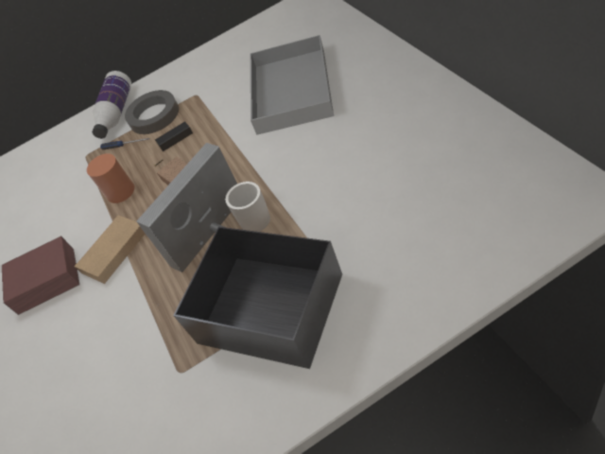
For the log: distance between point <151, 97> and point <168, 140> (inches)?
6.4 in
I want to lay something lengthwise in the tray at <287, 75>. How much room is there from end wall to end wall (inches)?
8.6 in
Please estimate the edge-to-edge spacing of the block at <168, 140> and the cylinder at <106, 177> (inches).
3.5 in
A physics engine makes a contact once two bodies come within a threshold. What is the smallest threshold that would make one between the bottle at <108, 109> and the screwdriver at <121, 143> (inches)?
0.5 in
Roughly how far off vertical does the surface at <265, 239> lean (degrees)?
0°
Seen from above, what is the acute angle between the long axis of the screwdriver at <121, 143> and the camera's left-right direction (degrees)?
2°
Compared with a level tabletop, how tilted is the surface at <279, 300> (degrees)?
0°
